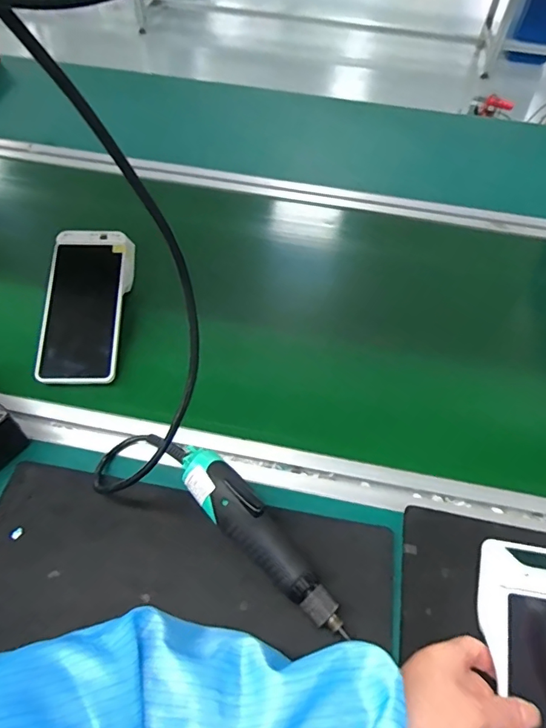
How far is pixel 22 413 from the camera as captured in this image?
18.99 inches

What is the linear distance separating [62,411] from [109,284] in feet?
0.493

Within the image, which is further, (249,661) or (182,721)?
(249,661)

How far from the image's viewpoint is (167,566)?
401 mm

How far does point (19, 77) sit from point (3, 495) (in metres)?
0.824

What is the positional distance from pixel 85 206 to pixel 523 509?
1117 mm

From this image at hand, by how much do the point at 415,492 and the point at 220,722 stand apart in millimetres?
275

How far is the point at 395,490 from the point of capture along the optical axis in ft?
1.534

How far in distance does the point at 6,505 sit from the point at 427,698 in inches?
14.22

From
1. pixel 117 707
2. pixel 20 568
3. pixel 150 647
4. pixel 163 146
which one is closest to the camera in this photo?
pixel 117 707

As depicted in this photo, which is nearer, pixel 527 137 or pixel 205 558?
pixel 205 558

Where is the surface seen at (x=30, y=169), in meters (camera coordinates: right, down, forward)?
(-0.476, -0.381, 0.938)

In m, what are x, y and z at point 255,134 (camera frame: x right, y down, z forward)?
(-0.040, -0.531, 1.106)

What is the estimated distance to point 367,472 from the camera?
476mm

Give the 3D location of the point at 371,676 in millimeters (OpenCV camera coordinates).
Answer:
(60, 190, 290)

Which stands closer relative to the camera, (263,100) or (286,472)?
(286,472)

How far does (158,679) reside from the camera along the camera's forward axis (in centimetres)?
26.4

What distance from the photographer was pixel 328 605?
1.205ft

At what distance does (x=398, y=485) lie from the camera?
47.0 cm

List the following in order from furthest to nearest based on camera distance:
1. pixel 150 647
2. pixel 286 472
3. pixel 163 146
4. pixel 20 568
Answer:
pixel 163 146
pixel 286 472
pixel 20 568
pixel 150 647

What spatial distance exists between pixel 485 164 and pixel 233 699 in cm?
122.7

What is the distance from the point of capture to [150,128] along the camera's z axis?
0.958 metres

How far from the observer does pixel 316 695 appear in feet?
0.900
